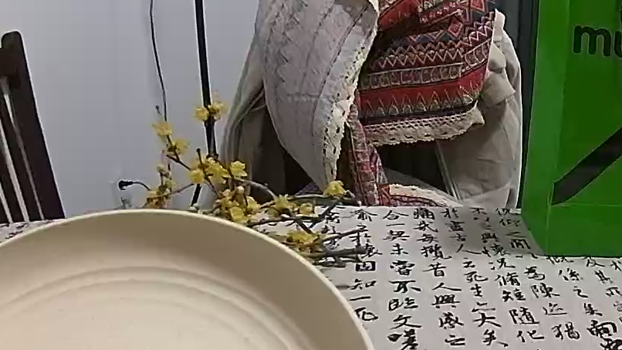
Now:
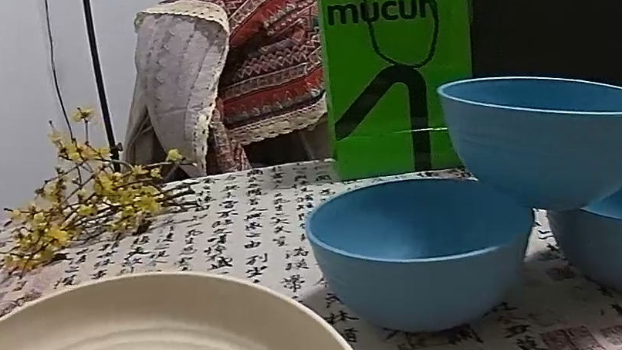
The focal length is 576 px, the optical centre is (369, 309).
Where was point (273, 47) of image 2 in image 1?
[424, 38]
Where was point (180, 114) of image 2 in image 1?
[308, 103]
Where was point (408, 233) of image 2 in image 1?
out of view
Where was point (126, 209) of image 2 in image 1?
hidden
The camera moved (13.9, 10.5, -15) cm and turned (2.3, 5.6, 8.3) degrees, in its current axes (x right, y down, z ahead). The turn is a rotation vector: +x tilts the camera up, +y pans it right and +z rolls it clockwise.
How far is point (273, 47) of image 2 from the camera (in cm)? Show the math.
Same point in image 1: (424, 38)
Lens distortion: too large to triangulate
Depth: about 109.7 cm
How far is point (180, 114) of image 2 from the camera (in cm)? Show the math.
Same point in image 1: (308, 103)
Lens distortion: too large to triangulate
Depth: about 102.9 cm
